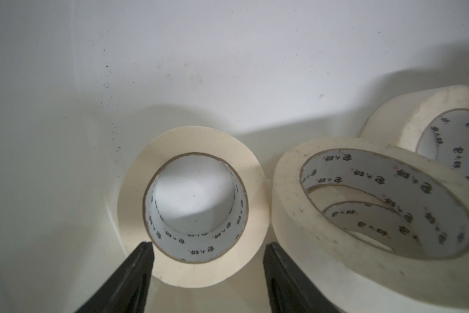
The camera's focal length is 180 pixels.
**Question:** Suppose the art tape roll @ 195,171 gets towed away from the cream masking-tape roll @ 421,121. Which side of the art tape roll @ 195,171 is at the back, right or left?
[a] left [b] right
**Answer:** [b]

**Question:** Tapping the cream masking-tape roll @ 421,121 on its right edge sends it which way, toward the centre or away from the centre of the image?
[a] away from the centre [b] toward the centre
**Answer:** [b]

